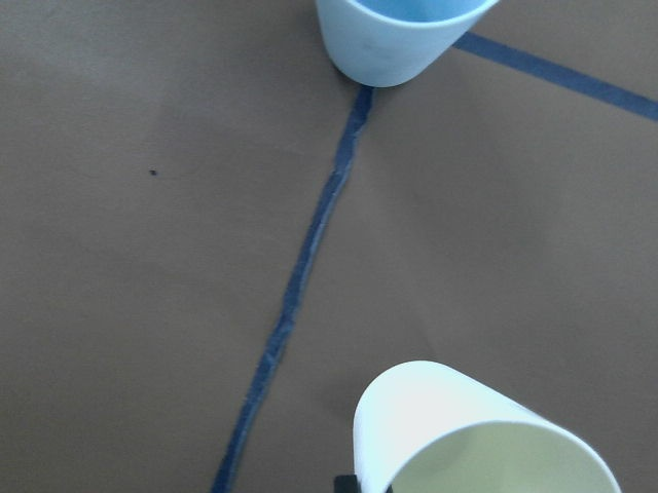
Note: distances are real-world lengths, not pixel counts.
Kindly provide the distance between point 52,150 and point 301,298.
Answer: Approx. 13.9 cm
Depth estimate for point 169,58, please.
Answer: Approx. 23.2 cm
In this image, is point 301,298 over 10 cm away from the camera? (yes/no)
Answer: Yes
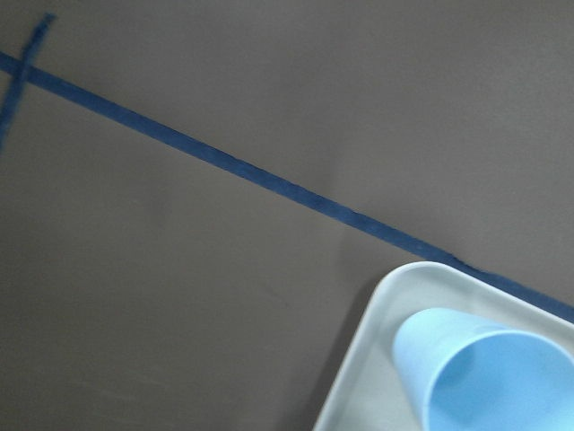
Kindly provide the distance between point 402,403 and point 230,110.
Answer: Approx. 21.2 cm
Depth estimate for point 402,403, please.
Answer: Approx. 26.3 cm
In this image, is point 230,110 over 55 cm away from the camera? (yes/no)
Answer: No
